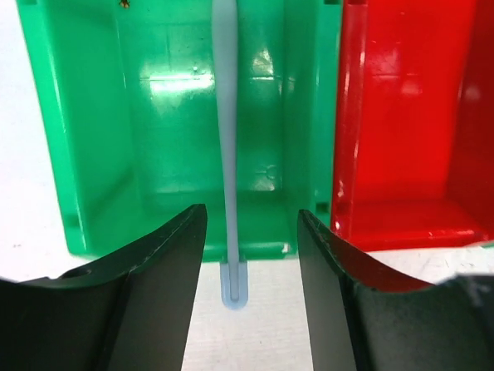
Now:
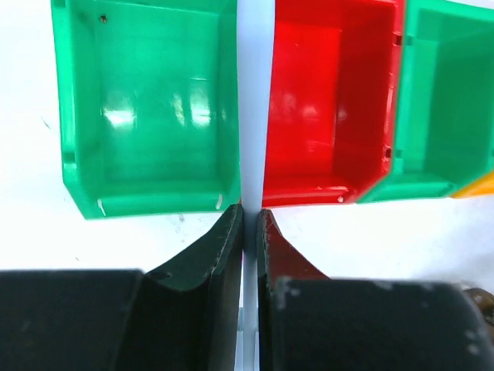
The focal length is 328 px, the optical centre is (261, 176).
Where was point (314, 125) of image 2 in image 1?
[424, 131]
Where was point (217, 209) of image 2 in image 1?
[283, 260]
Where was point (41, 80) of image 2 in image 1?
hidden
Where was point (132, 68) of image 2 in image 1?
[167, 68]
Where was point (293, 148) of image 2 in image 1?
[391, 165]
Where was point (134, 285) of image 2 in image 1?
on the gripper
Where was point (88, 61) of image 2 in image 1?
[100, 70]
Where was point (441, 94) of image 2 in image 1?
out of view
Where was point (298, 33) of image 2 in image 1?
out of view
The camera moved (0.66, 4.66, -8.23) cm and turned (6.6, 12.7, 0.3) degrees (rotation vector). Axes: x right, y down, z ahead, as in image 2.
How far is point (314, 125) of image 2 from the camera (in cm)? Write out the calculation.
In image 1: (424, 131)
Lens distortion: small
Without the rotation = (424, 131) rotated by (-6.6, -12.7, -0.3) degrees = (340, 171)
Shift in y = 171 − 125 = 46 px
Pixels from centre = 171 − 176 = -5 px
Depth = (focal length × move down − pixels from centre × move ahead) ÷ shift = (328 × 4.66 − (-5) × (-8.23)) ÷ 46 = (1528.48 − 41.15) ÷ 46 = 1487.33 ÷ 46 = 32.3 cm
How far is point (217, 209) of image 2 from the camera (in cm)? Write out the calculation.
In image 1: (283, 260)
Lens distortion: small
Without the rotation = (283, 260) rotated by (-6.6, -12.7, -0.3) degrees = (210, 303)
Shift in y = 303 − 209 = 94 px
Pixels from centre = 303 − 176 = 127 px
Depth = (focal length × move down − pixels from centre × move ahead) ÷ shift = (328 × 4.66 − 127 × (-8.23)) ÷ 94 = (1528.48 − (-1045.21)) ÷ 94 = 2573.69 ÷ 94 = 27.4 cm
